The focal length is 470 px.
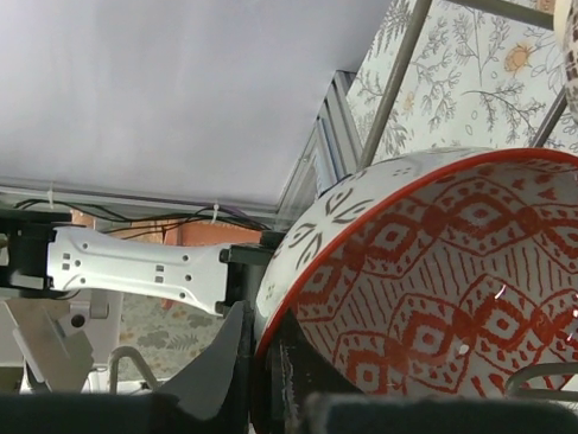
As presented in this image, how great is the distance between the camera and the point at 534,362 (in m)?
0.176

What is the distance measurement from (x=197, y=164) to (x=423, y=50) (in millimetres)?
399

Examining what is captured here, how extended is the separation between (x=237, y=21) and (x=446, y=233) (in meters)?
0.473

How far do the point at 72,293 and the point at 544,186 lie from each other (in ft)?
1.449

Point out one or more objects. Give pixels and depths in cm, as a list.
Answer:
- red-lined bowl (451,279): 17.9 cm

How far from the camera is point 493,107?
1.140 ft

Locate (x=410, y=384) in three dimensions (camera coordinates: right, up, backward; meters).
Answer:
(0.046, -0.065, -0.177)

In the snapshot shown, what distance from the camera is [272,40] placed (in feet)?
1.933

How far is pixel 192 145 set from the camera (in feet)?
2.304

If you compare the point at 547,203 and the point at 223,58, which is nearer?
the point at 547,203

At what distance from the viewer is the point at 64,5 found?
1.706ft

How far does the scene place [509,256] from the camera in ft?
0.570

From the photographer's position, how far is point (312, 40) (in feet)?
1.952

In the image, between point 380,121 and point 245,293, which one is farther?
point 245,293

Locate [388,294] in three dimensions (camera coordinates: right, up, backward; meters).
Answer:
(0.037, -0.030, -0.177)

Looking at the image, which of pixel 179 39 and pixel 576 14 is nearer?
pixel 576 14

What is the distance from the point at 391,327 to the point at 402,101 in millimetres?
334

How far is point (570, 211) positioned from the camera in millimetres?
156
